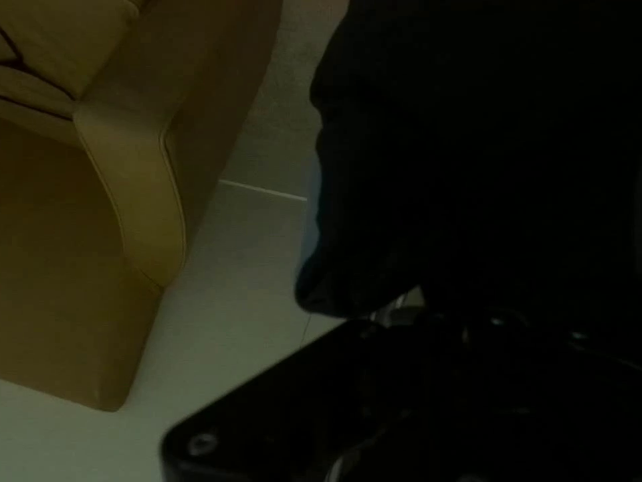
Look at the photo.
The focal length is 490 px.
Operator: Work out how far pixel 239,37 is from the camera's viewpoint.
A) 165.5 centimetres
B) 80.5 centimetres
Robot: B
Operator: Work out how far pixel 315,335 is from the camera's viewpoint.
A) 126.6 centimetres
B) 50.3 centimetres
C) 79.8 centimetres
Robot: A
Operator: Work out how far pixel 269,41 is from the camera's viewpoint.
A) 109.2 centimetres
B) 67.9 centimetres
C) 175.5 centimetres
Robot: A
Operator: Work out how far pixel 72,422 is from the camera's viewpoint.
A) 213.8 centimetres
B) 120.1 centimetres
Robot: B
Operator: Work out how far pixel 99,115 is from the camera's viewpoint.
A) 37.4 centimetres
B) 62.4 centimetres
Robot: B
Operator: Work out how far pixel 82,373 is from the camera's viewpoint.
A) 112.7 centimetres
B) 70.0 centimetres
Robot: A
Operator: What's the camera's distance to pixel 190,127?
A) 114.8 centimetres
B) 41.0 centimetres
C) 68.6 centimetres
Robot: C
